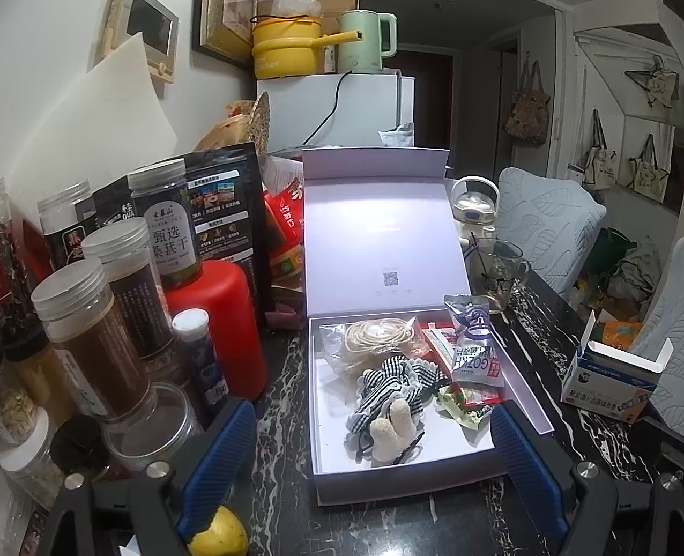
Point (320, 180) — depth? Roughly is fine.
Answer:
0.50m
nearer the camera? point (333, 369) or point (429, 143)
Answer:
point (333, 369)
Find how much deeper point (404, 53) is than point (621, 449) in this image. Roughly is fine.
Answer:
2.90m
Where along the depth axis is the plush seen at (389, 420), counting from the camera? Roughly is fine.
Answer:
0.27m
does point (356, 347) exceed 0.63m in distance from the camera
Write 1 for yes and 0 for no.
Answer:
0
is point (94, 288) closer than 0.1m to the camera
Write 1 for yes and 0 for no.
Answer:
0
